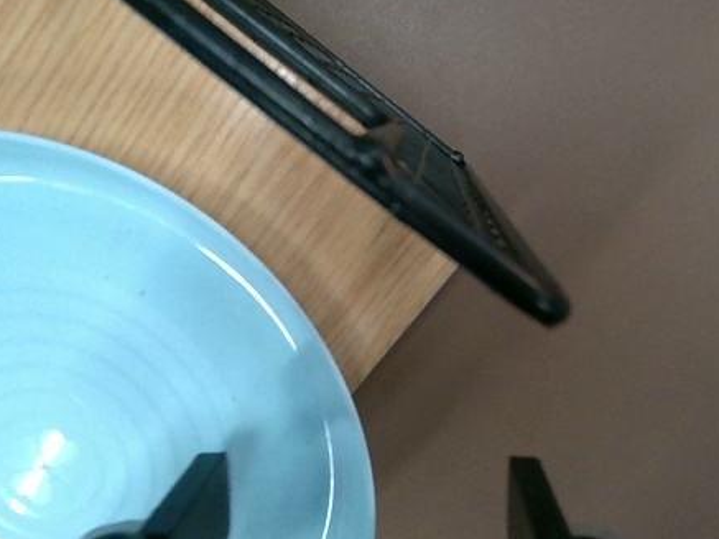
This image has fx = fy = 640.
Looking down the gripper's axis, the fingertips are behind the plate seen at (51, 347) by 0.9 cm.
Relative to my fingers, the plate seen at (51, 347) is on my left.
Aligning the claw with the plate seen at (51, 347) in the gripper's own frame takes 8.6 cm to the left and 3.4 cm up.
